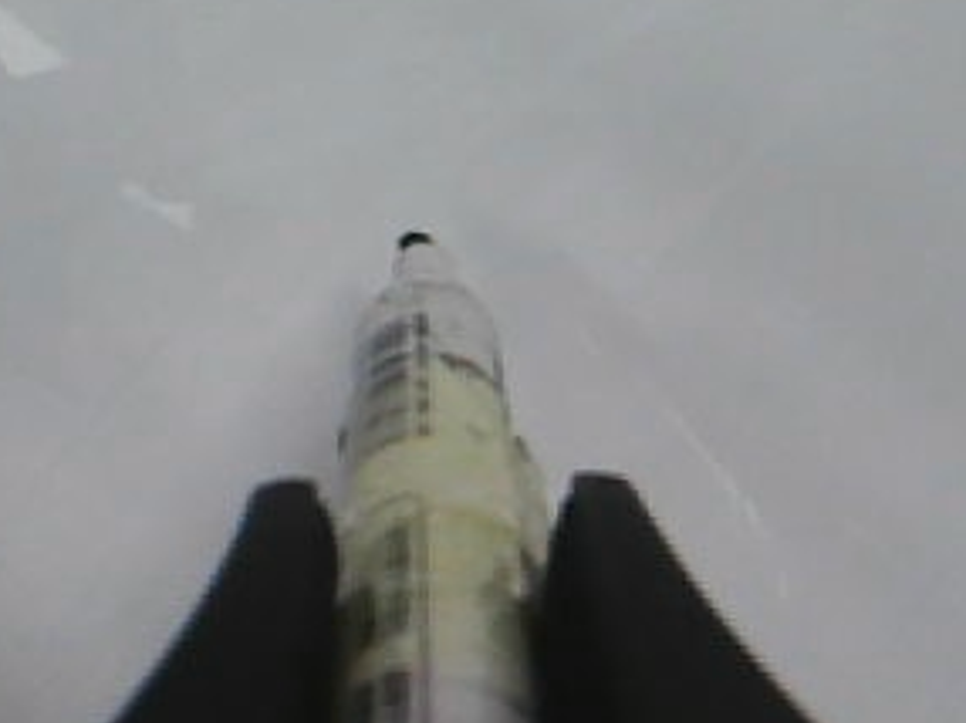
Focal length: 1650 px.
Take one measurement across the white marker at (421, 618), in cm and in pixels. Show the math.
Actual size: about 1.1 cm
Edges: (339, 618), (525, 618)
Size in pixels = 525 - 339 = 186 px
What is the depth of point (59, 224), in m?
0.24
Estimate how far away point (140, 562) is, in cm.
22.7
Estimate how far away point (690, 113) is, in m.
0.22
